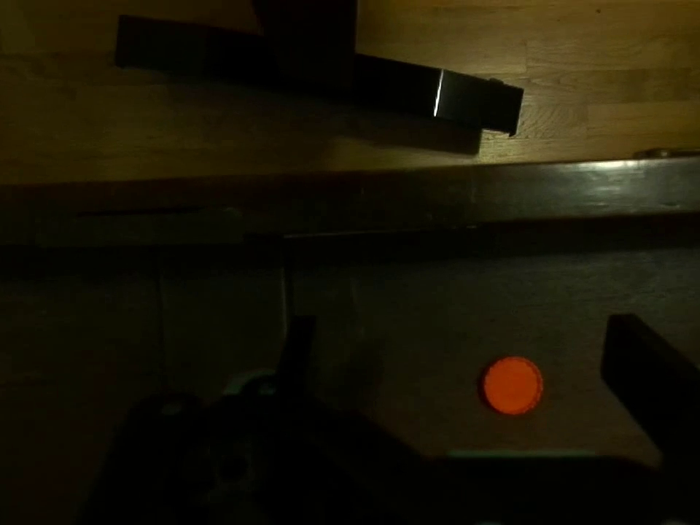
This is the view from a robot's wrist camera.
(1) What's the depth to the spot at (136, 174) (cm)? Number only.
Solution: 94.6
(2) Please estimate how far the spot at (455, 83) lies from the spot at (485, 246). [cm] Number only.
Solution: 58.5
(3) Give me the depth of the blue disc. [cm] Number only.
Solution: not in frame
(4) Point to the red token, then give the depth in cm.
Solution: (513, 384), 29.4cm
